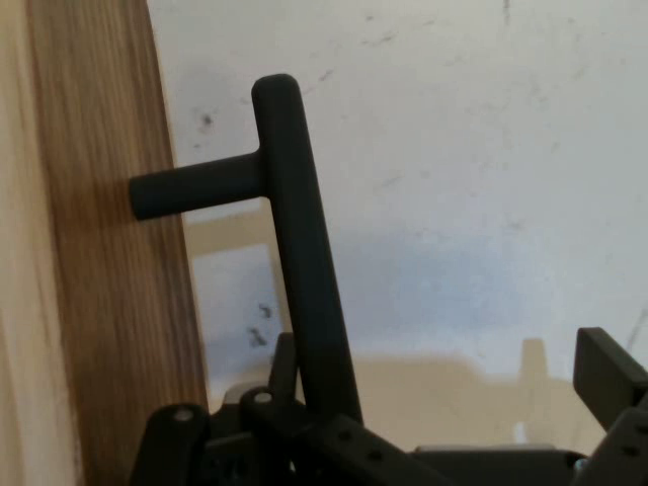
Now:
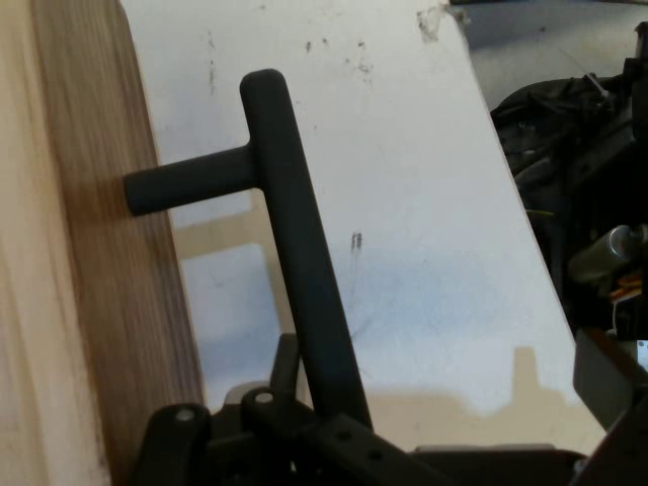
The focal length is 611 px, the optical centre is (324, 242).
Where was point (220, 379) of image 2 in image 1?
[523, 319]
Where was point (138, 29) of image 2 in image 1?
out of view
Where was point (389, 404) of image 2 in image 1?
out of view
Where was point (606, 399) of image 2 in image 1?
on the gripper
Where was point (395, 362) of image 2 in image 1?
out of view
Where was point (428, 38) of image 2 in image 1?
out of view
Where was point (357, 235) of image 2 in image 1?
out of view
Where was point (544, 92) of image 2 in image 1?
out of view
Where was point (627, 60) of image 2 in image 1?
out of view
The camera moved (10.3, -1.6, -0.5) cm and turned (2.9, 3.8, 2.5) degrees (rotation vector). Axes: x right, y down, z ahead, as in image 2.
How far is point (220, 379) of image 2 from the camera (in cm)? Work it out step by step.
In image 1: (523, 319)
Lens distortion: small
With the camera's turn undone = (523, 319) rotated by (-2.9, -3.8, -2.5) degrees = (484, 341)
Disparity in x = 484 - 220 = 264 px
Pixels from centre = 484 - 324 = 160 px
Depth = (focal length * move right - pixels from centre * move ahead) / disparity = (611 * 10.3 - 160 * (-0.5)) / 264 = (6293.3 - (-80)) / 264 = 6373.3 / 264 = 24.1 cm
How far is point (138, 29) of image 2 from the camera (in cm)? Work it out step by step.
In image 1: out of view, so can't triangulate
Estimated depth: about 27.7 cm
